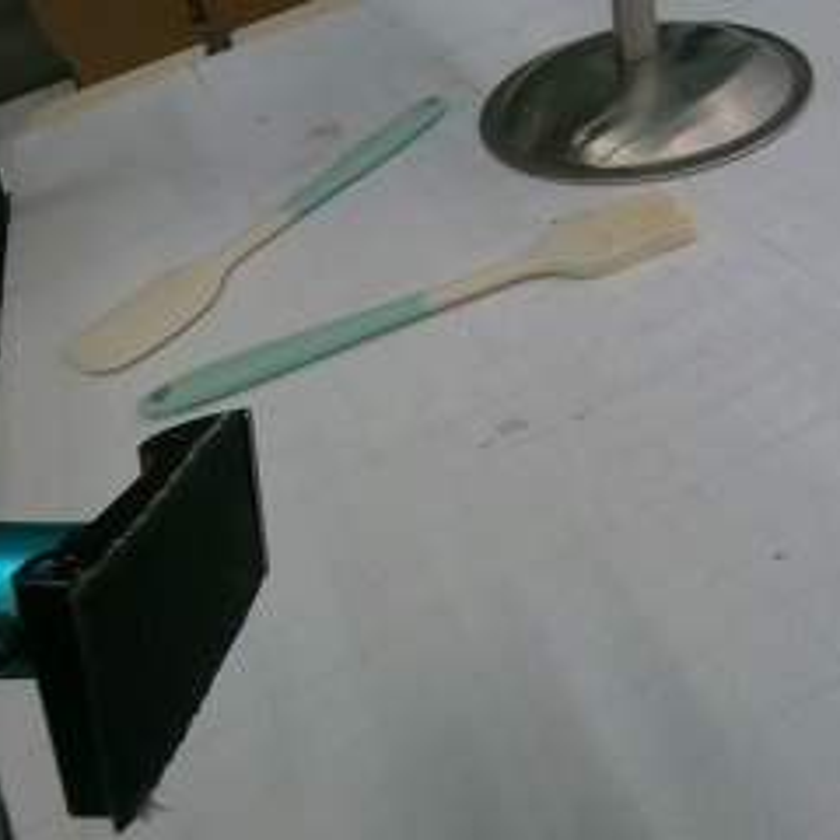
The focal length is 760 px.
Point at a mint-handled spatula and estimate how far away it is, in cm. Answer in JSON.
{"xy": [159, 309], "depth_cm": 30.8}
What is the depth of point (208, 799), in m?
0.171
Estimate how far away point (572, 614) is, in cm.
18.3
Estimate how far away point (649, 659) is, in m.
0.172
